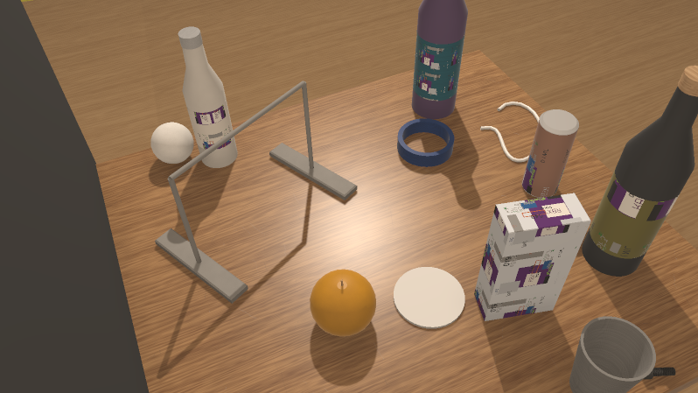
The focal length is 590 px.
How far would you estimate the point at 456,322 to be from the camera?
0.76m

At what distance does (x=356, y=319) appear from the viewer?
2.311 feet

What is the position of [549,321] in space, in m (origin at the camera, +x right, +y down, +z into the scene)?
(0.255, 0.159, 0.760)

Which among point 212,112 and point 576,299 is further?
point 212,112

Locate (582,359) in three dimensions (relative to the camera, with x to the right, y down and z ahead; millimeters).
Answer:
(249, 173, 635)

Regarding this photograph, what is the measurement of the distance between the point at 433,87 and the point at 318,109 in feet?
0.68

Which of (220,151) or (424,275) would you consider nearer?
(424,275)

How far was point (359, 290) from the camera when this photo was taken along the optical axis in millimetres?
712

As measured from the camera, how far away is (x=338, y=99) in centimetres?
107.5

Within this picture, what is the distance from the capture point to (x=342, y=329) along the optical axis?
0.71 meters

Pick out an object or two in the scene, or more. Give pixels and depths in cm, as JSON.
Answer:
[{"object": "coaster", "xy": [429, 298], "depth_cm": 78.2}, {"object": "can", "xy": [549, 152], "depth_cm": 83.2}, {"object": "bottle", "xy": [205, 101], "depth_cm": 86.3}]

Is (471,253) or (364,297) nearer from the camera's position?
(364,297)

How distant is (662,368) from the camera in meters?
0.70

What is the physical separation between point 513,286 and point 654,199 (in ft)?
0.62

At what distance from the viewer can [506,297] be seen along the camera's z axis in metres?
0.73

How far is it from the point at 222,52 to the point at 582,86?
162.7cm

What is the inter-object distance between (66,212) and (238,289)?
0.873 feet

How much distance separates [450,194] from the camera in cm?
91.1
